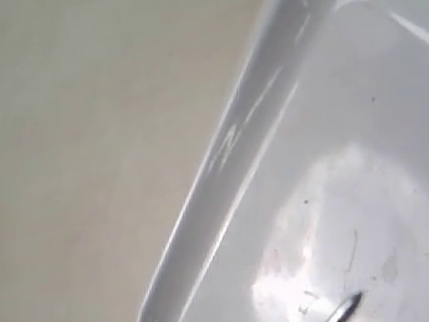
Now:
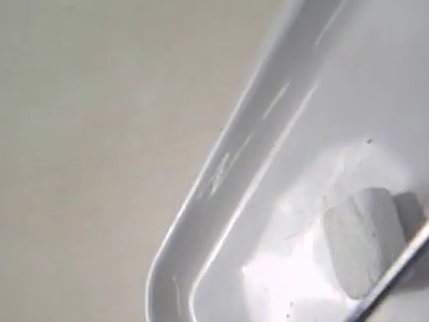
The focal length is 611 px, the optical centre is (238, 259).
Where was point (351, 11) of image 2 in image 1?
[283, 87]
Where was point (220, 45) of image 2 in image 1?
[184, 114]
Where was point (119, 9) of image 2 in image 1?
[102, 81]
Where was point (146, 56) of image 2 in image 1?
[126, 122]
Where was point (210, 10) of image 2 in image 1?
[175, 83]
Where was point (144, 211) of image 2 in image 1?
[132, 260]
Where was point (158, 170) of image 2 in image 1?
[141, 223]
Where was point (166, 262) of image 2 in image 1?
[150, 307]
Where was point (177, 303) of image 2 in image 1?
out of view
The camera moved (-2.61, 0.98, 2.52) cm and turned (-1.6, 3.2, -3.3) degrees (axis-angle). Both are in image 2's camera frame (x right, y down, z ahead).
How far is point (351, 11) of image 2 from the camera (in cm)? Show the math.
Same point in image 1: (283, 87)
Lens distortion: small
With the camera's turn undone = (283, 87) rotated by (1.6, -3.2, 3.3) degrees = (259, 71)
Disparity in x = 259 - 351 = -92 px
Pixels from centre = 259 - 238 = 21 px
Depth = (focal length * move right - pixels from centre * move ahead) / disparity = (611 * (-2.61) - 21 * 2.52) / (-92) = (-1594.71 - 52.92) / (-92) = -1647.63 / (-92) = 17.9 cm
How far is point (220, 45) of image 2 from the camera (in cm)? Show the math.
Same point in image 1: (184, 114)
Lens distortion: small
With the camera's turn undone = (184, 114) rotated by (1.6, -3.2, 3.3) degrees = (158, 91)
Disparity in x = 158 - 220 = -62 px
Pixels from centre = 158 - 238 = -80 px
Depth = (focal length * move right - pixels from centre * move ahead) / disparity = (611 * (-2.61) - (-80) * 2.52) / (-62) = (-1594.71 - (-201.6)) / (-62) = -1393.11 / (-62) = 22.5 cm
